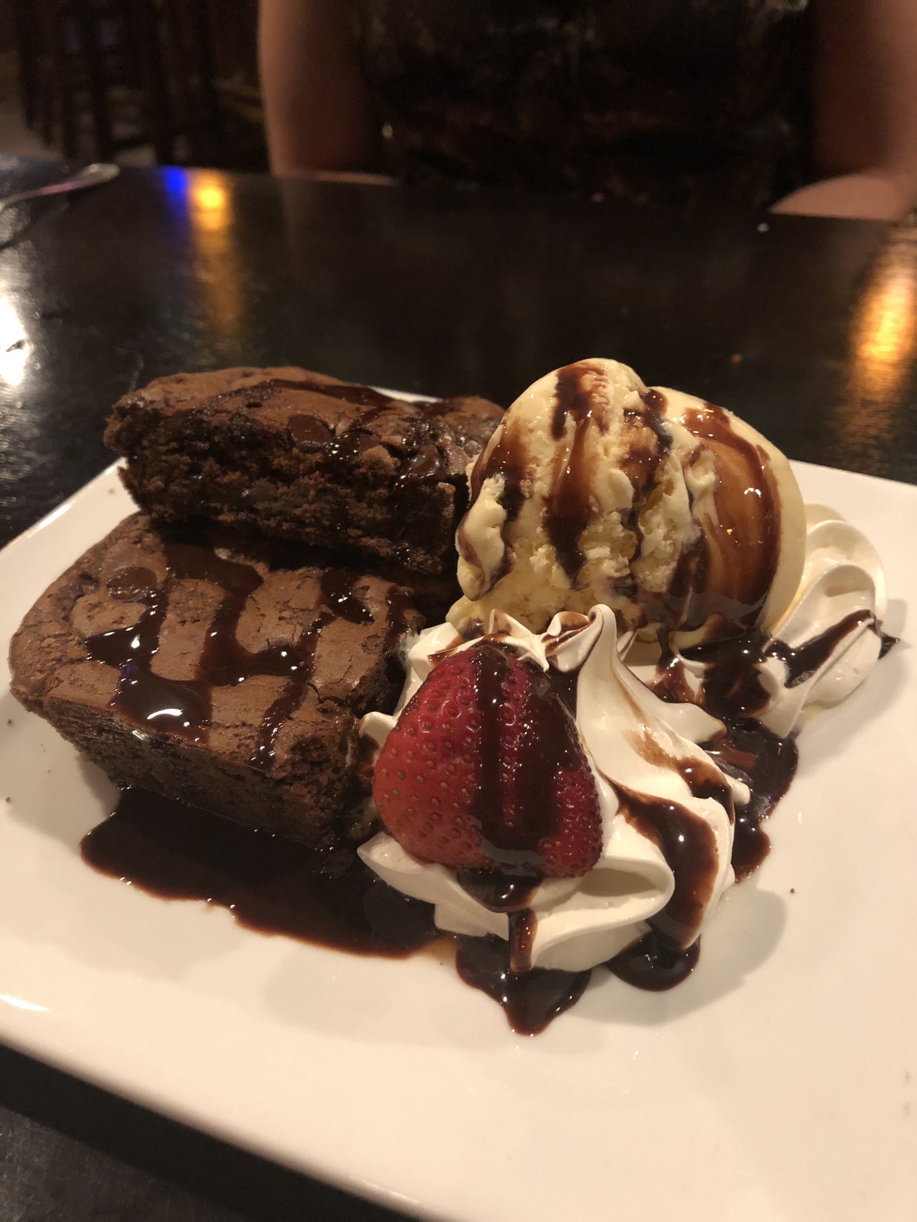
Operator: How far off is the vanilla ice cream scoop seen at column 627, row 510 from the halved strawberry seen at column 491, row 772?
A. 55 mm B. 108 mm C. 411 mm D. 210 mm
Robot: A
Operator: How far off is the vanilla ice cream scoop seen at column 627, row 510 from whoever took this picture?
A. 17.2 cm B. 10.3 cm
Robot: A
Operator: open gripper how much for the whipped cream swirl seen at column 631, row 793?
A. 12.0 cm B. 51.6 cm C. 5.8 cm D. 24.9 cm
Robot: C
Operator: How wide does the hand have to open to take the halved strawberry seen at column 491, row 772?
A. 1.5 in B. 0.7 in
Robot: A
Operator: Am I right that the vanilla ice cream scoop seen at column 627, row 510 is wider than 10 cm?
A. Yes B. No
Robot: B
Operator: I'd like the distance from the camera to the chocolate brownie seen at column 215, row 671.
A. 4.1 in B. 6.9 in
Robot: B
